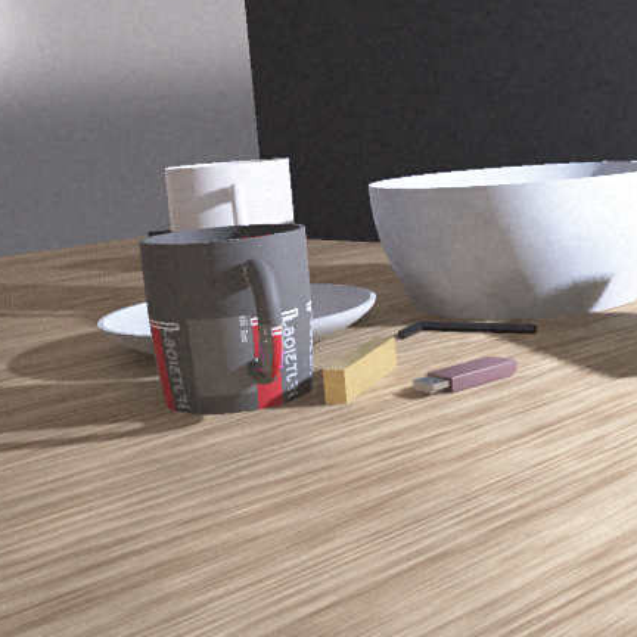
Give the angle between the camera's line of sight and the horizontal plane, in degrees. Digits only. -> 10
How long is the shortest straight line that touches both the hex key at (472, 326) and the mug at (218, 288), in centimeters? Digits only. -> 9
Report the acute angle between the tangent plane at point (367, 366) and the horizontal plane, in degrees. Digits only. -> 89
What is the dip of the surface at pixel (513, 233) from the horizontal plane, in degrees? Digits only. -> 77
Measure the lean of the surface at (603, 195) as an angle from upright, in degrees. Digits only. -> 4
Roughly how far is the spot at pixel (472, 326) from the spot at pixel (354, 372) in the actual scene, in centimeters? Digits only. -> 13
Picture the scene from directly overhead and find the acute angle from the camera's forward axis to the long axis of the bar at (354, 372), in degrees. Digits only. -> 24
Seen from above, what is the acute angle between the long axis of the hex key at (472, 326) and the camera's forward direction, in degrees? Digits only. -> 56
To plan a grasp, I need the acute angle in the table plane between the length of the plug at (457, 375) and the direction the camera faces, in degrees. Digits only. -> 57
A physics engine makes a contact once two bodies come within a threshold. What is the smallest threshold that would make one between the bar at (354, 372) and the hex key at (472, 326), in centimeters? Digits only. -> 6
